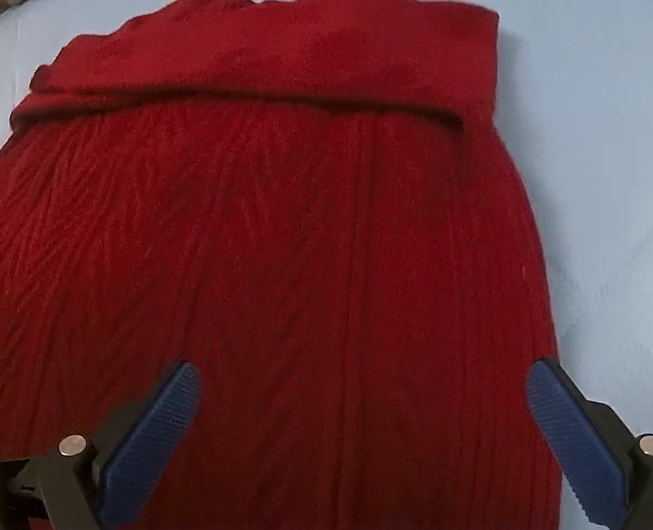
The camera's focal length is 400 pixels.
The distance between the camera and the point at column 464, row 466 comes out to 0.13 metres.
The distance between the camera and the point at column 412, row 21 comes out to 0.26 metres.
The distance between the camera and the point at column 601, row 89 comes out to 0.25 metres.
